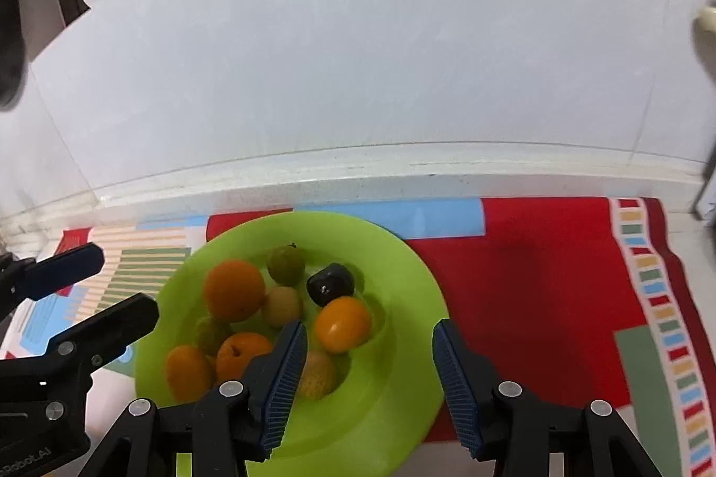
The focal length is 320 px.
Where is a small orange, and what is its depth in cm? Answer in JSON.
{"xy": [342, 324], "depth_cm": 17.3}
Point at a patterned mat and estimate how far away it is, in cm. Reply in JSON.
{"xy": [549, 278], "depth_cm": 20.7}
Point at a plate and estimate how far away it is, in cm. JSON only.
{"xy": [407, 404], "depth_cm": 15.2}
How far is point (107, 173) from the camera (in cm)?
26.4
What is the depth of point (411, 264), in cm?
21.1
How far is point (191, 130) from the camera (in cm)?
23.3
